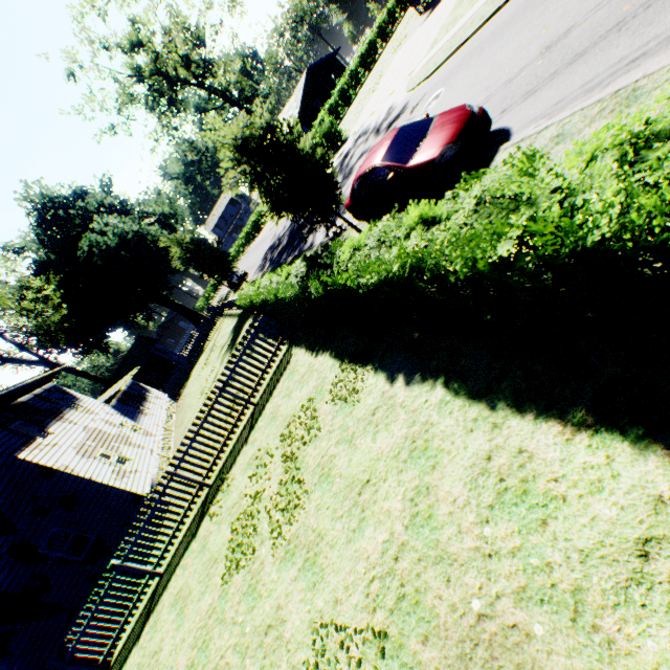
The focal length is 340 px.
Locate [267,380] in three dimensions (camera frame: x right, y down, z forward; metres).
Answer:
(-2.51, 1.69, 12.46)

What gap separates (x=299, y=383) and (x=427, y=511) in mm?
5994

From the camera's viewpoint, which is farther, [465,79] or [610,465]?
[465,79]

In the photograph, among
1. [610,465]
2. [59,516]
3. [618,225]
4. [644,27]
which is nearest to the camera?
[618,225]

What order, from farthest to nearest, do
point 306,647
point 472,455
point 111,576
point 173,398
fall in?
1. point 173,398
2. point 111,576
3. point 306,647
4. point 472,455

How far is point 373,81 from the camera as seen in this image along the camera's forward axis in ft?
112

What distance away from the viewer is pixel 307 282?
8.06 metres

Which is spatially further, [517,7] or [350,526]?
[517,7]

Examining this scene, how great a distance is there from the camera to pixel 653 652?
7.55 ft

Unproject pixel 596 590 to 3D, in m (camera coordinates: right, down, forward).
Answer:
(2.09, 2.05, 2.68)

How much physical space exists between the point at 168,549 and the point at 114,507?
4.51m

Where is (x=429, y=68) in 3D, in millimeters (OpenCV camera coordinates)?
(4538, -12762, 16047)

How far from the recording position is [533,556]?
10.3 feet

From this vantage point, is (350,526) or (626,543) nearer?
(626,543)

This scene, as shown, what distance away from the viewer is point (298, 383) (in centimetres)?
984

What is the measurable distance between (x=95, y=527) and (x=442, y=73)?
78.2 feet

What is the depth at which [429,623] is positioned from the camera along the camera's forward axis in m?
3.57

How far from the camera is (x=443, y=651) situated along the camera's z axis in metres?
3.34

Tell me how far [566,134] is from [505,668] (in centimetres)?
718

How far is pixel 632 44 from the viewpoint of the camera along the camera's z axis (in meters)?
5.55

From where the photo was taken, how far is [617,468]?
2.96 metres

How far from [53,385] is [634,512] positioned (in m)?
26.8

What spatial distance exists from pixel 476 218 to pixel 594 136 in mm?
1157
